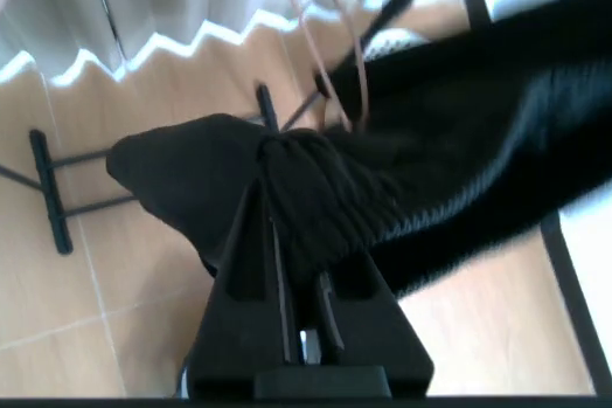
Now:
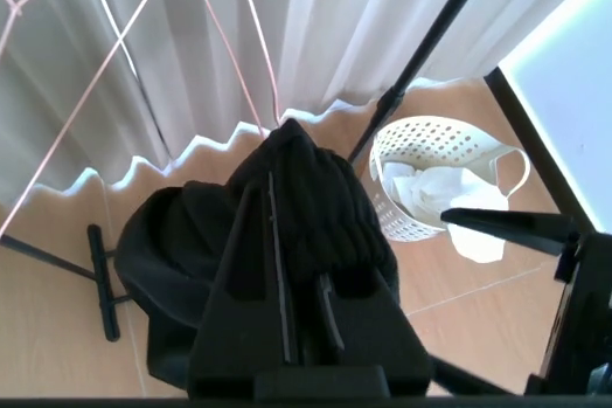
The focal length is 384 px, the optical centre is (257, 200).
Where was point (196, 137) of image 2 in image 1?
[155, 35]
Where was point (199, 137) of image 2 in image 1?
[158, 35]
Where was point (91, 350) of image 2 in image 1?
[42, 262]
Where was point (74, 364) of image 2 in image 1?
[22, 275]
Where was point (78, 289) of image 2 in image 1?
[22, 198]
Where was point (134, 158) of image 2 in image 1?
[81, 51]
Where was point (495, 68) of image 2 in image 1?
out of view
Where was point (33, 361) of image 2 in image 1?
out of view
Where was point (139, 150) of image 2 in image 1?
[86, 41]
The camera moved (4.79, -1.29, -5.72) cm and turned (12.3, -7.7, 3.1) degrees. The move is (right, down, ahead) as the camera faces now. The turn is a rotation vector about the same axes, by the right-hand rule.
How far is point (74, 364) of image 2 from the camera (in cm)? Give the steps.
In image 1: (22, 275)
Lens distortion: small
Corrected for the turn = (22, 275) rotated by (-12.3, 7.7, -3.1) degrees = (81, 369)
Disparity in x = 81 - 74 = 7 px, too small to triangulate
Depth ≈ 122.3 cm
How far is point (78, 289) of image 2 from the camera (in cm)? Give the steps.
In image 1: (22, 198)
Lens distortion: small
Corrected for the turn = (22, 198) rotated by (-12.3, 7.7, -3.1) degrees = (86, 290)
Disparity in x = 86 - 78 = 8 px, too small to triangulate
Depth ≈ 130.2 cm
